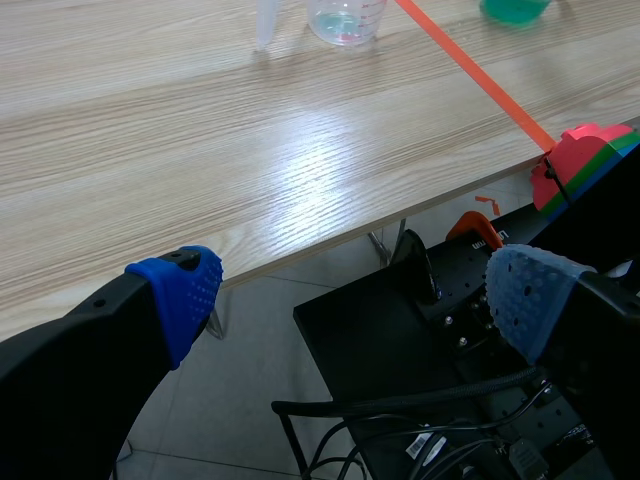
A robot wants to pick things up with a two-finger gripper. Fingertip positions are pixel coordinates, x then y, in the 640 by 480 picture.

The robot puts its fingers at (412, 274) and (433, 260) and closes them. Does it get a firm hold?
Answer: Yes

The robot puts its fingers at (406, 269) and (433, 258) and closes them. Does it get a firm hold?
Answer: Yes

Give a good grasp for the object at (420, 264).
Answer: [[410, 269], [431, 258]]

